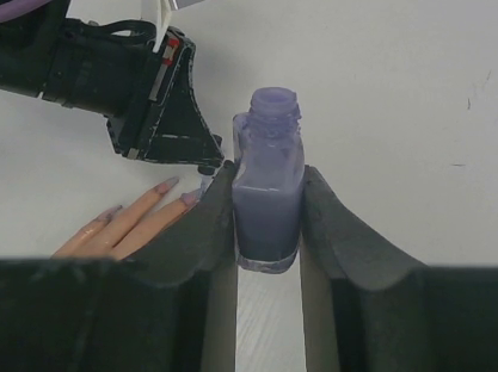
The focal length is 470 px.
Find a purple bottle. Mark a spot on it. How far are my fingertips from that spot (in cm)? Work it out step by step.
Where the fingertips would meet: at (271, 178), depth ≈ 14.9 cm
Purple bottle: at (268, 185), depth ≈ 11.7 cm
Ahead = object depth − fingertip depth = 11.7 − 14.9 = -3.2 cm
Right of the fingertips ≈ -0.1 cm
Down from the fingertips ≈ -0.2 cm
Distance = √(ahead² + right² + down²) = √((-3.2)² + (-0.1)² + (-0.2)²) = 3.2 cm
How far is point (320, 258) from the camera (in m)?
0.08
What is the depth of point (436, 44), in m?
0.50
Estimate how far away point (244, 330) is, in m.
0.38
